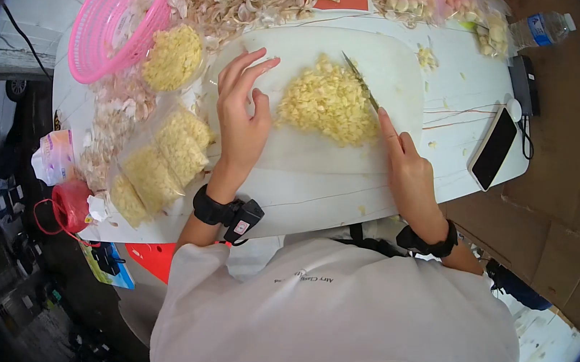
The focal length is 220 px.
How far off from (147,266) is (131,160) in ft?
1.899

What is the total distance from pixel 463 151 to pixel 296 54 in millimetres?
323

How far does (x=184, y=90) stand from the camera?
27.4 centimetres

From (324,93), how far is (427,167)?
16.4 centimetres

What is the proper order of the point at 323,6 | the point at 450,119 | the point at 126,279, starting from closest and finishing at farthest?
the point at 323,6, the point at 450,119, the point at 126,279

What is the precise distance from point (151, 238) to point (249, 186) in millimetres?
240

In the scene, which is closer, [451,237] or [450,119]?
[451,237]

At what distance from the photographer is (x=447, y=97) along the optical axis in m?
0.275

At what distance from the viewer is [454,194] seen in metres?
0.312

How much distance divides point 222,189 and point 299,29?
24.9cm

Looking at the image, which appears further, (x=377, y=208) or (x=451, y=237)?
(x=377, y=208)

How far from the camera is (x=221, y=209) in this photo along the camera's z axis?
0.280 m

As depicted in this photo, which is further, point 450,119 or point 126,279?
point 126,279

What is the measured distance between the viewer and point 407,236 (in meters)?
0.302

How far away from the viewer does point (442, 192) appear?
0.311m

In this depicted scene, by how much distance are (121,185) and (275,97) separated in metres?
0.292

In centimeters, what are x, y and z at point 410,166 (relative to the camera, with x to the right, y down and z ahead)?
(14.5, -1.6, 23.8)

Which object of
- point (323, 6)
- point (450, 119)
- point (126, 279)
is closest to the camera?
point (323, 6)

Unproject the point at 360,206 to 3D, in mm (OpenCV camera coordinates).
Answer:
(107, 40, 324)

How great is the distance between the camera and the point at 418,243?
287 millimetres

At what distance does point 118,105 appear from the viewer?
0.271 meters

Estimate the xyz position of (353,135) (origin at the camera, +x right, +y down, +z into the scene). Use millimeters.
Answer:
(86, -61, 287)

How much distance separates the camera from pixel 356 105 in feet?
0.903
